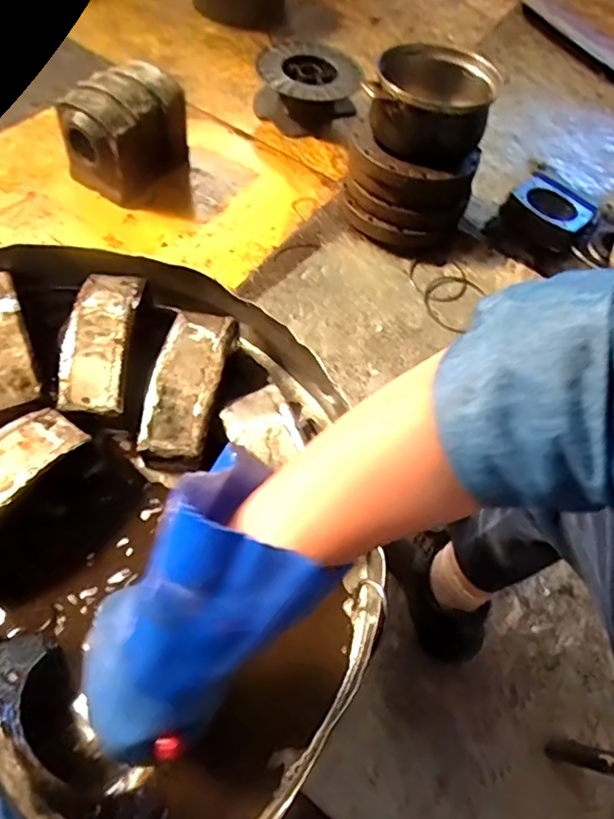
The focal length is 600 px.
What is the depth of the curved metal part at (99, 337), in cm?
58.7
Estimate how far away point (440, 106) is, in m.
1.072
